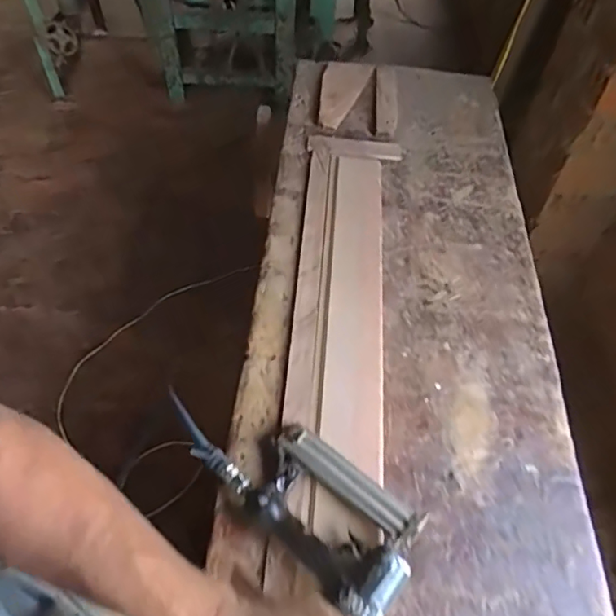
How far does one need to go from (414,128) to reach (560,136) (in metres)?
0.605

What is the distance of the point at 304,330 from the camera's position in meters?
0.820

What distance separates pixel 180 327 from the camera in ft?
5.333

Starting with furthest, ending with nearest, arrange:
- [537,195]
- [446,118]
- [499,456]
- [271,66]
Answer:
[271,66], [537,195], [446,118], [499,456]

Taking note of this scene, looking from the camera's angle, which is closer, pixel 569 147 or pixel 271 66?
pixel 569 147

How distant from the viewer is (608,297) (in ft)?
5.075

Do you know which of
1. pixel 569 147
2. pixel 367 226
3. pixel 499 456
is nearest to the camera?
pixel 499 456

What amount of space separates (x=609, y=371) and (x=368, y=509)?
1.157 meters

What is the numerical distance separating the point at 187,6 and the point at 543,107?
4.879ft

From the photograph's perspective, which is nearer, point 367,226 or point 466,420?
point 466,420

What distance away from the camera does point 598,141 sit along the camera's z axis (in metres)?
1.409

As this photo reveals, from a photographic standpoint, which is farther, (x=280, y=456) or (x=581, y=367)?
(x=581, y=367)

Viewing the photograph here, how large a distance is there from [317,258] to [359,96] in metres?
0.517

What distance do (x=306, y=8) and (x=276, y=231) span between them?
1.694 m

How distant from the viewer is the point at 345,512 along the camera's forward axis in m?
0.644

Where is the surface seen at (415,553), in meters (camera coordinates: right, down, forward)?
(0.131, 0.297, 0.643)

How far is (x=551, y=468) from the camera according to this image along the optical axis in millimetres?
722

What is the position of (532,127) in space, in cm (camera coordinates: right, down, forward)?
(69.6, -56.0, 164.8)

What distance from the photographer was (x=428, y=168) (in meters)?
1.100

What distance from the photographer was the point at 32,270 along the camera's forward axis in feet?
5.686

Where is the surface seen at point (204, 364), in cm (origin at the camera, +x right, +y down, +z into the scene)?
(-30.4, 16.6, 155.5)

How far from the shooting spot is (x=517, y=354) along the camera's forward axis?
2.711 ft

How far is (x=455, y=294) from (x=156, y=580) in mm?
676
